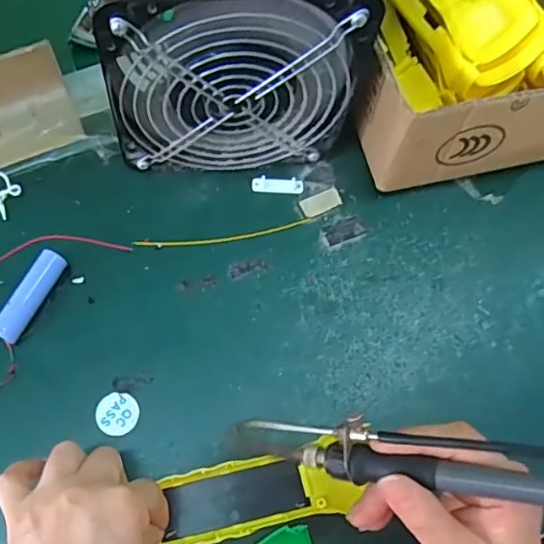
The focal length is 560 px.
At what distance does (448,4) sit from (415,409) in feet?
0.845

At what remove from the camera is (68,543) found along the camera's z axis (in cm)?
23.5

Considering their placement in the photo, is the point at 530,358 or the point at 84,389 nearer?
the point at 84,389

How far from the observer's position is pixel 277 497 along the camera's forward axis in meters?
0.331

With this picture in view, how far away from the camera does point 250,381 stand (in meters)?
0.367

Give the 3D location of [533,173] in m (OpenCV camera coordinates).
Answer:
(0.197, -0.073, 0.453)

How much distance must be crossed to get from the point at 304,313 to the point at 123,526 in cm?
19.2

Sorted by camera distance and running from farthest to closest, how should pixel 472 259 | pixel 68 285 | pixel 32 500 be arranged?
pixel 472 259
pixel 68 285
pixel 32 500

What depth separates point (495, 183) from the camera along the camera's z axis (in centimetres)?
44.7

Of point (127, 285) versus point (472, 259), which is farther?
point (472, 259)

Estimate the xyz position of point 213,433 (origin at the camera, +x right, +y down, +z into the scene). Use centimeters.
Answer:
(-3.8, 10.4, 35.0)

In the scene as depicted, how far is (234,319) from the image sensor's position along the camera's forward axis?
0.382m

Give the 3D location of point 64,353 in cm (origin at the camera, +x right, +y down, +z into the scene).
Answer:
(-13.8, 5.4, 35.9)

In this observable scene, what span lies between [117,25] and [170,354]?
0.195m

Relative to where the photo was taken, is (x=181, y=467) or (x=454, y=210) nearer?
(x=181, y=467)

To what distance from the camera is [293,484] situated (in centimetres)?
33.4

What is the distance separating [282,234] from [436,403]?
0.157 metres

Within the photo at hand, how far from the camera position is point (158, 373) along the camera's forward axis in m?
0.362

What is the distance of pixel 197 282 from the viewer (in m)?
0.388

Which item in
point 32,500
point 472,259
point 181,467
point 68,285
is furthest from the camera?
point 472,259

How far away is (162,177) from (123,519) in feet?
0.824

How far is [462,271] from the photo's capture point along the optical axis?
1.366 ft

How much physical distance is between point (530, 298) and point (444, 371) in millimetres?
87
